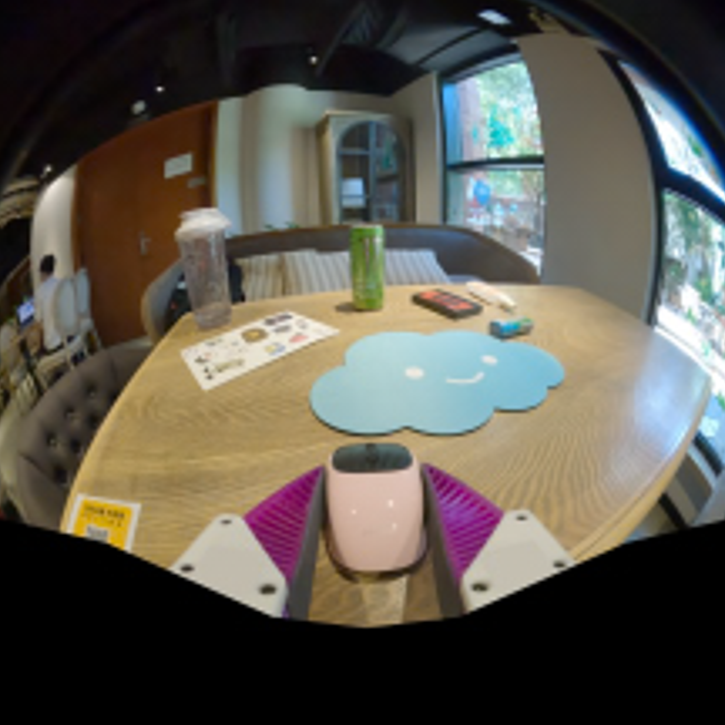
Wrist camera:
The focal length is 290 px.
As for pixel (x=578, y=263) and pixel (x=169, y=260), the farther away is pixel (x=169, y=260).
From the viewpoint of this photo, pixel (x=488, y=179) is 1.74 meters away.
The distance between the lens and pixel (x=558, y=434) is 0.22 meters.
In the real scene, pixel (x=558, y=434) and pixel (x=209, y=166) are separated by 3.16 meters, point to point.
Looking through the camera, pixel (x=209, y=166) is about 2.05 meters away.
